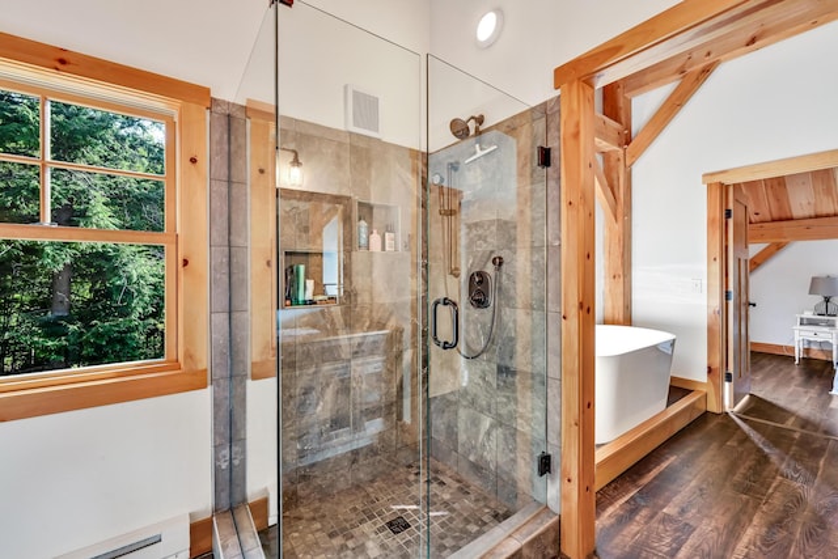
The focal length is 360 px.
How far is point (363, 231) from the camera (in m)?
2.27
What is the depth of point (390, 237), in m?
2.34
